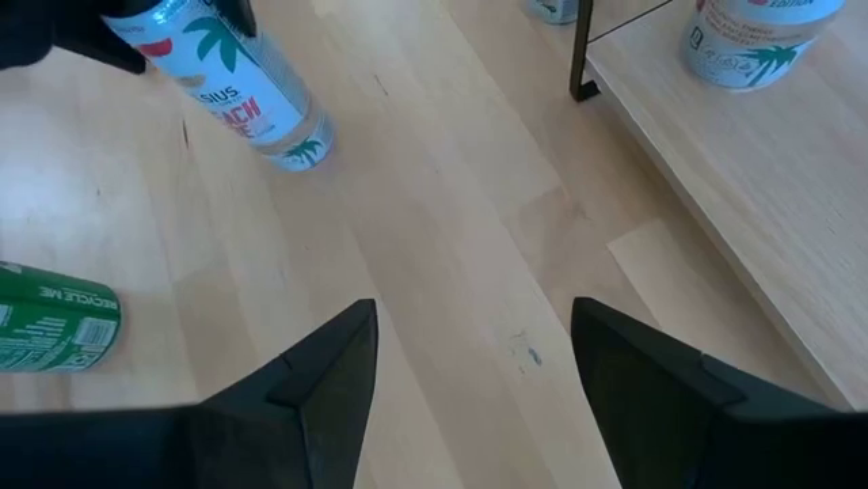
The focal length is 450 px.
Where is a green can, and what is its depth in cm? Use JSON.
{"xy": [56, 319], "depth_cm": 27.4}
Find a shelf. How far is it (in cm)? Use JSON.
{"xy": [734, 177], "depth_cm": 22.4}
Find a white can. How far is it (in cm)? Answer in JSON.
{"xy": [746, 40], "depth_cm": 20.6}
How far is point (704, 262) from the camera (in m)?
0.26
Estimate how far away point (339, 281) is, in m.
0.30
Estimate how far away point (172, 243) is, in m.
0.34
